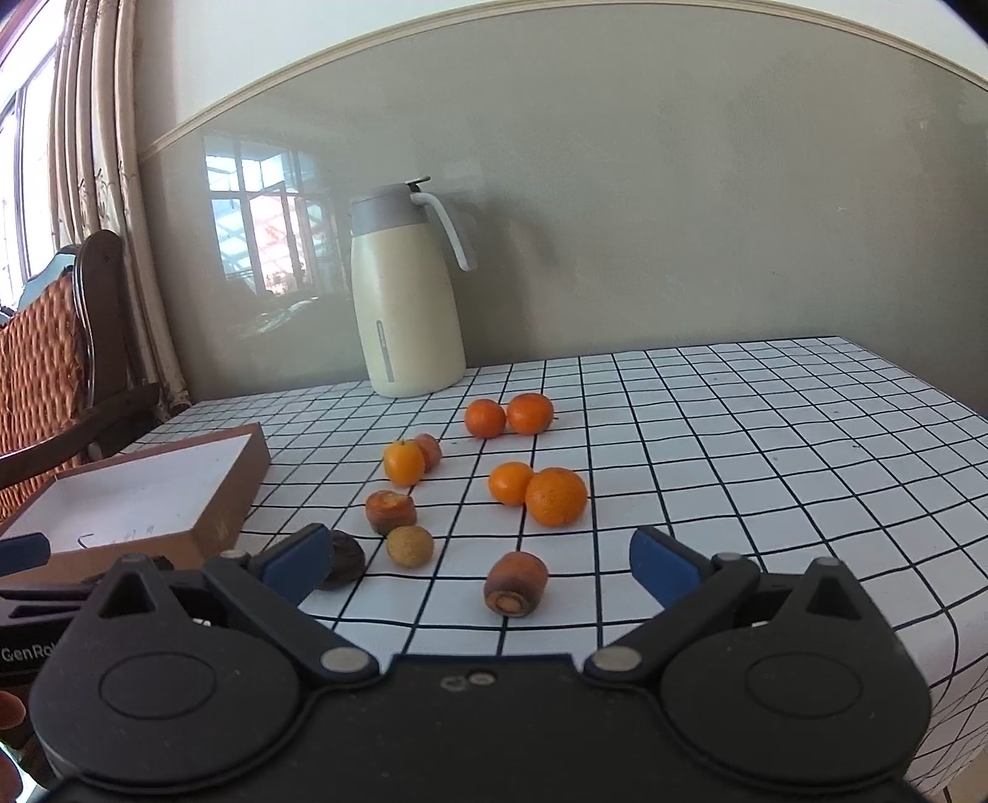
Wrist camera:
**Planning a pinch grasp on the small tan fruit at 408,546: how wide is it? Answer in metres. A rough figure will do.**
0.03 metres

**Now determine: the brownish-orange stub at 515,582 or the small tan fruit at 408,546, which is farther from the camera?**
The small tan fruit

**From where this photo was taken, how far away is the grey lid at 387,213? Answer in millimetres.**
520 millimetres

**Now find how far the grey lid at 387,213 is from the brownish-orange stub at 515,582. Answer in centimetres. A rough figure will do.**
47 centimetres

